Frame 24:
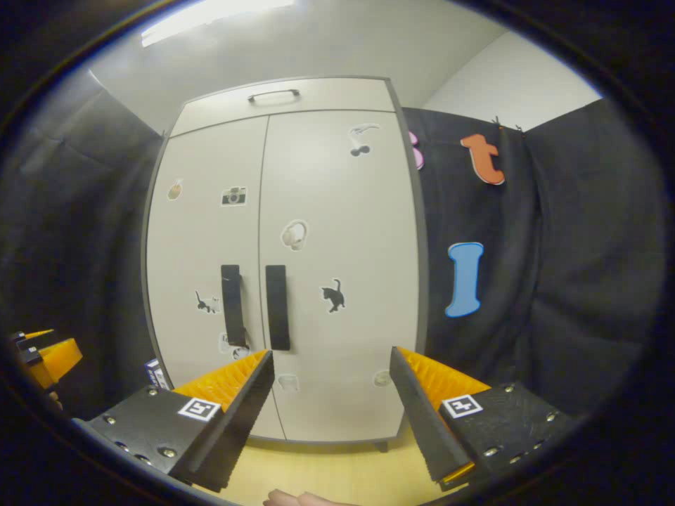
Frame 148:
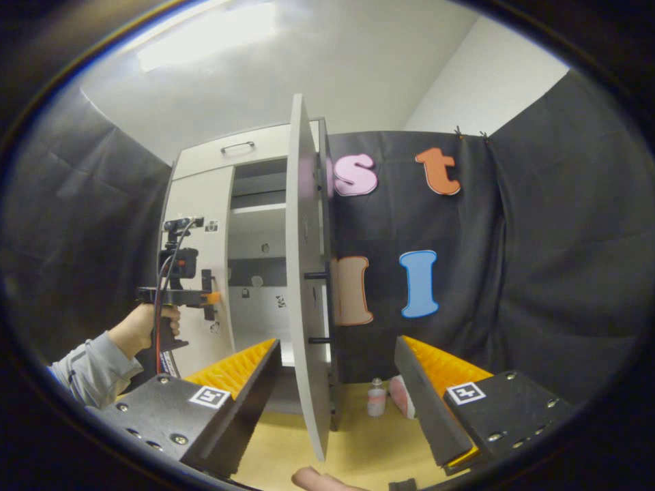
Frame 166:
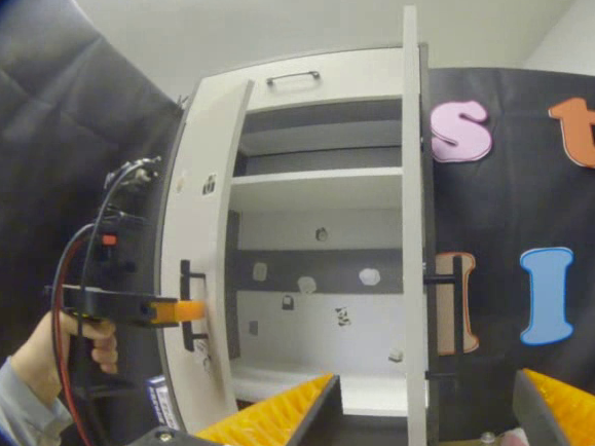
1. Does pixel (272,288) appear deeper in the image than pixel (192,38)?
No.
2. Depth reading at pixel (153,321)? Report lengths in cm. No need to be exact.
33
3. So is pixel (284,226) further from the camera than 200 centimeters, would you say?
No.
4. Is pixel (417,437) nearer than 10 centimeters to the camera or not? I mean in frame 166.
No.
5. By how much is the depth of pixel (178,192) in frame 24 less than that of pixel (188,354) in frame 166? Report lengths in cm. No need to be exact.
14
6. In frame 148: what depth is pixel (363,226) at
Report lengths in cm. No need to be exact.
86
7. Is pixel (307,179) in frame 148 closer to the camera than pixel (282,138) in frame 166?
Yes.
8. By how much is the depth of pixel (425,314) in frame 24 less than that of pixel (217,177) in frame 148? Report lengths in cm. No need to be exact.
20
